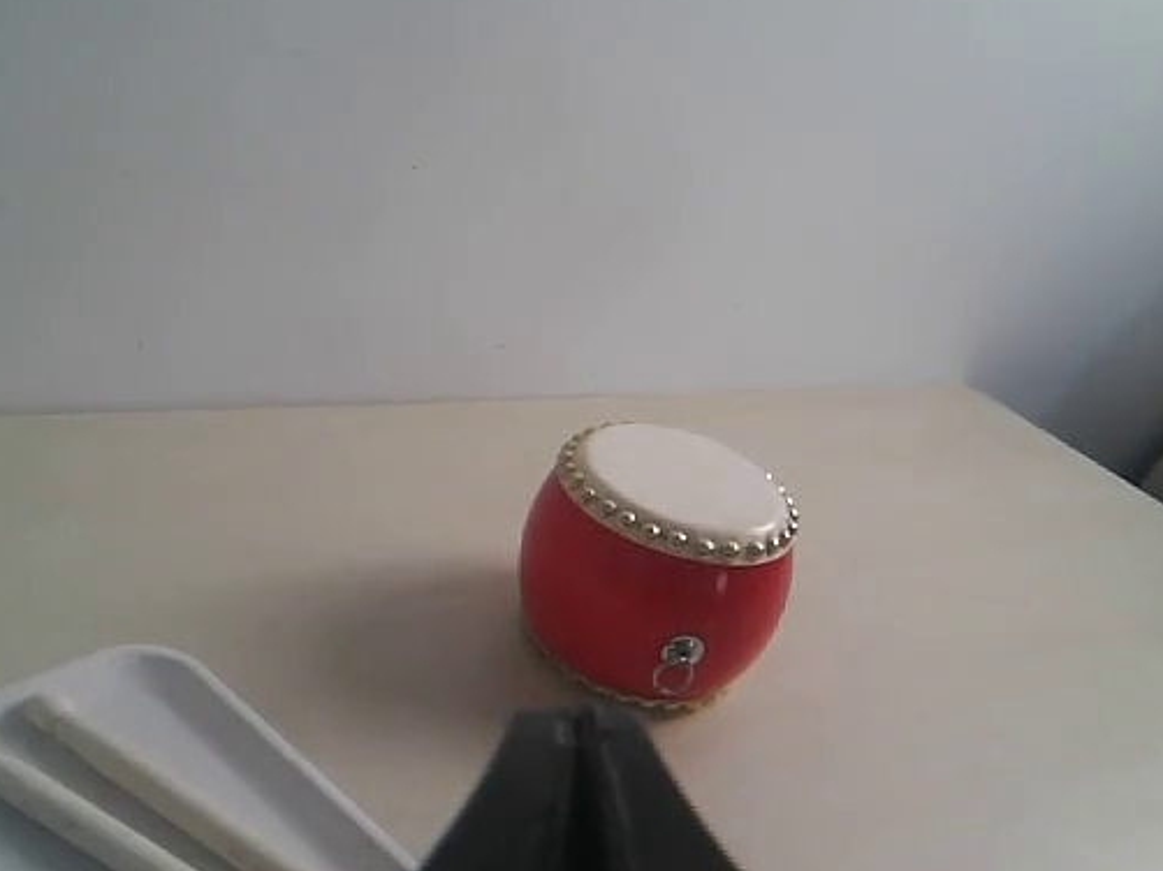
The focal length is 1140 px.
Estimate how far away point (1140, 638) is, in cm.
74.5
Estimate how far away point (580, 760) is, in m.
0.10
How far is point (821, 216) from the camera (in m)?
0.88
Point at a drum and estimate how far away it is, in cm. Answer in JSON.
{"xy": [654, 591], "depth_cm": 50.9}
